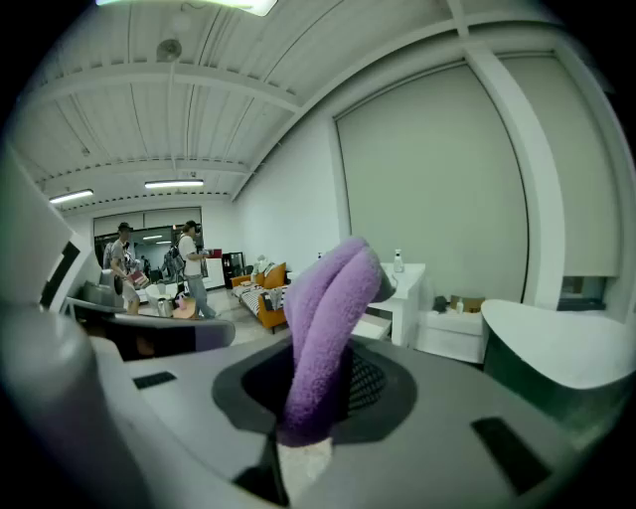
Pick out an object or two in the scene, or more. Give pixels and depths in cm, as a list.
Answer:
- purple towel (322, 333): 7.8 cm

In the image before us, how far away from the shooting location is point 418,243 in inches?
43.72

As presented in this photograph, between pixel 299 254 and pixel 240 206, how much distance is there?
9.826ft

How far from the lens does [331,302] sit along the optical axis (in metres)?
0.08

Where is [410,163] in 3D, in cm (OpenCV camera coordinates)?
(77.4, -78.7, 103.9)

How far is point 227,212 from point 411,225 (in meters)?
4.91

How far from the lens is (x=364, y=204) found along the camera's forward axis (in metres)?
1.43

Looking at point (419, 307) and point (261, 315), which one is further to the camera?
point (261, 315)

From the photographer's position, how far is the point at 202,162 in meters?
2.17

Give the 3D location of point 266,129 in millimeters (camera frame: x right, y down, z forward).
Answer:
(-827, -1988, 1873)

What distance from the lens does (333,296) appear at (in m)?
0.08

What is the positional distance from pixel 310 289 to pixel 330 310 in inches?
0.79

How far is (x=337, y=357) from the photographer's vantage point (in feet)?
0.25

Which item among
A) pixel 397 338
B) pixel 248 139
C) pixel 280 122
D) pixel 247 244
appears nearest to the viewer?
pixel 397 338

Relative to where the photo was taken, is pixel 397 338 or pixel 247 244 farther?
pixel 247 244

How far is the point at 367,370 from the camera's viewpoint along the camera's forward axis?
6.5 cm

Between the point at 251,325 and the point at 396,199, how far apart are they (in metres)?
2.30

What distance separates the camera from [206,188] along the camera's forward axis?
343.6cm
